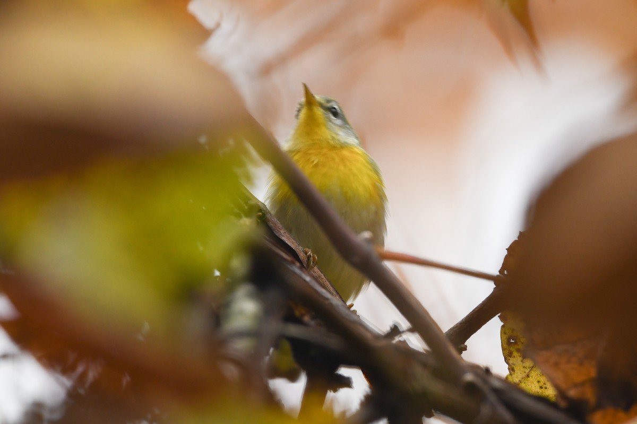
* **estimated depth of point <94, 308> (cm):** 25.3
* **the yellow leaf seen at <521, 363> or the thin brown branch seen at <362, 257> farther away:** yellow leaf
* **point <41, 286> z-depth (cm):** 25.0
* **point <82, 234> observed depth (cm):** 25.6
* **point <218, 157> depth estimate (cm):** 26.7
